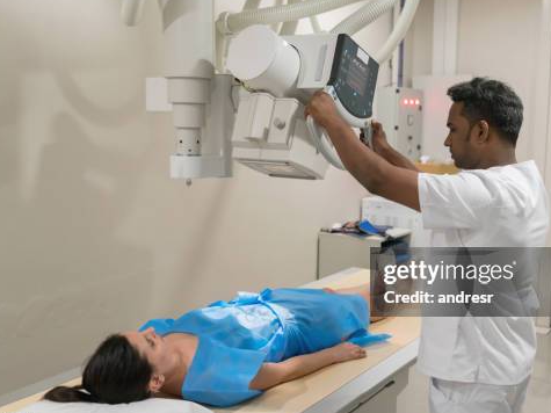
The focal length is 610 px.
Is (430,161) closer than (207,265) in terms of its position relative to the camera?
No

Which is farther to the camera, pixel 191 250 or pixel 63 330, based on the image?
pixel 191 250

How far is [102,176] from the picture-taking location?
2506 mm

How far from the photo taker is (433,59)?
4.61 metres

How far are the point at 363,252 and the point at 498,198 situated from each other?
98.5 inches

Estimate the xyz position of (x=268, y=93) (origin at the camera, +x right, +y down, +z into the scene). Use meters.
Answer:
(-0.02, -0.28, 1.49)

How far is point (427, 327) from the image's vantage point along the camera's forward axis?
1505mm

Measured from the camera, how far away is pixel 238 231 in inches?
129

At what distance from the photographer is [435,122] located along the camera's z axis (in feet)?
14.9

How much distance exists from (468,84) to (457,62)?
10.7 ft

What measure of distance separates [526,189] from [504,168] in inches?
2.8

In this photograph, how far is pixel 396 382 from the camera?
2.32m

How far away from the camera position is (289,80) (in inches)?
57.6

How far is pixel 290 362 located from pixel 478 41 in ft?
11.3

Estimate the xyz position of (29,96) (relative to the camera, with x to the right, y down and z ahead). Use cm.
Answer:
(-87, -39, 221)

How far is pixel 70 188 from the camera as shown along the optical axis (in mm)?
2382

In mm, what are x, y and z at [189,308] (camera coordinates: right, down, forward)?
(-415, 492, 2996)

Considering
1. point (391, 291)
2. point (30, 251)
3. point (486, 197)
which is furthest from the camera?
point (391, 291)

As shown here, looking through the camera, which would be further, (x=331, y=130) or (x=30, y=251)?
(x=30, y=251)

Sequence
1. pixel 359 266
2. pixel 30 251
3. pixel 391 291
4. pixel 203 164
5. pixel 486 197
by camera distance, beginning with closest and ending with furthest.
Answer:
pixel 486 197 < pixel 203 164 < pixel 30 251 < pixel 391 291 < pixel 359 266

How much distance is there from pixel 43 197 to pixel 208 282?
1.05m

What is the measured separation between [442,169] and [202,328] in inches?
101

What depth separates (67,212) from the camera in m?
2.38
